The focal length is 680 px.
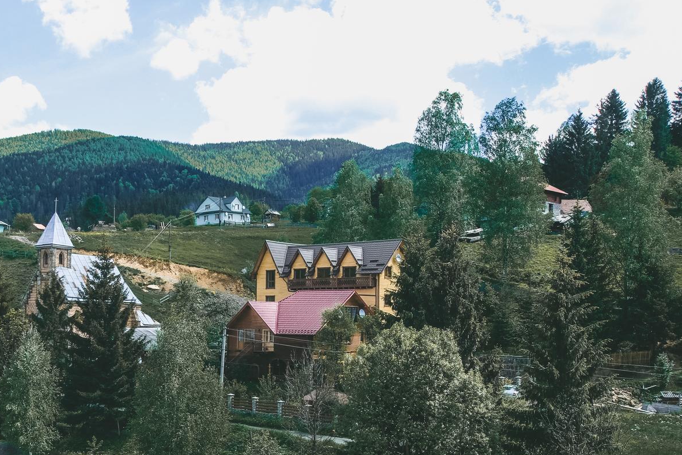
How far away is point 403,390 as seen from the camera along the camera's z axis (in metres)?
27.0

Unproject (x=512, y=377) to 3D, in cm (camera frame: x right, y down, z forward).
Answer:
(1074, 938, 4289)

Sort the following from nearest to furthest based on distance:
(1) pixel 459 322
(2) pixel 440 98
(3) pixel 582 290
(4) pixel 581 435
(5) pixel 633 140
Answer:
(4) pixel 581 435
(1) pixel 459 322
(3) pixel 582 290
(5) pixel 633 140
(2) pixel 440 98

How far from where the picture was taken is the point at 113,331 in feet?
142

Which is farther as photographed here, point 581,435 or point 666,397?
point 666,397

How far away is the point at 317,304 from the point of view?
48.9m

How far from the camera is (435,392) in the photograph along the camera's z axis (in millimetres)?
26605

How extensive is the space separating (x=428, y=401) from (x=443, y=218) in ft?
128

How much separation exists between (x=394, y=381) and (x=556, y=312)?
680 cm

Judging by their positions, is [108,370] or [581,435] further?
[108,370]

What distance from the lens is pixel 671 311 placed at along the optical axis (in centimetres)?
4284

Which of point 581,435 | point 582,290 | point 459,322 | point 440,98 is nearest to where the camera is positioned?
point 581,435

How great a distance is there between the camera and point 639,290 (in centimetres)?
4345

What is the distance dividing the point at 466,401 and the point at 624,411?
13011mm

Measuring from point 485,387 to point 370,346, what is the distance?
5.20m

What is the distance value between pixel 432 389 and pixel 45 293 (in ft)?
107

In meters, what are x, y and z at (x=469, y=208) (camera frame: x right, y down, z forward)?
(11.89, -1.76, 63.41)

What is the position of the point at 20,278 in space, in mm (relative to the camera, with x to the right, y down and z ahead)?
(-36088, 5772, 76584)

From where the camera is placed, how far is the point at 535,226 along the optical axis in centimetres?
5764

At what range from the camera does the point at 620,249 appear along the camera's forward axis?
4892cm

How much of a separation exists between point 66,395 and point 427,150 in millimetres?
38983

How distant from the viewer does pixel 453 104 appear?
66824mm

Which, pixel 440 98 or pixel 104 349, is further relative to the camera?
pixel 440 98
